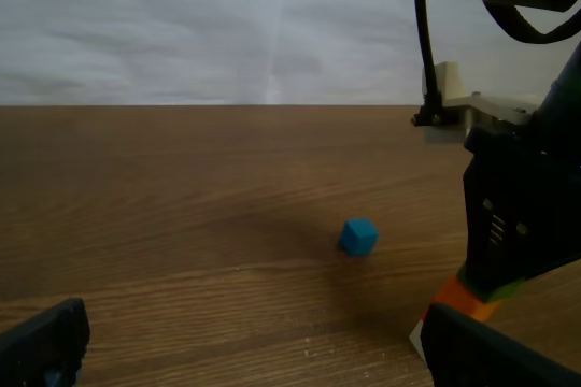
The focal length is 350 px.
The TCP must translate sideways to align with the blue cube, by 0.094 meters right.
